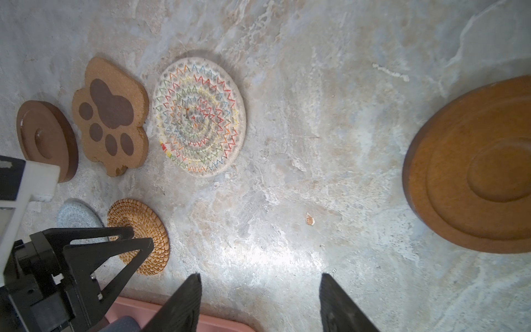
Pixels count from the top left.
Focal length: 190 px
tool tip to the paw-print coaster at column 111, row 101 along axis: 169 mm.
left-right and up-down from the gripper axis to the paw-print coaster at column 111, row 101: 163 mm left, then 65 mm up.
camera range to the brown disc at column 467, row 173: 132 mm.
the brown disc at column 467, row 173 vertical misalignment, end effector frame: 31 mm up.
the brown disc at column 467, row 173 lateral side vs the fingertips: Right.
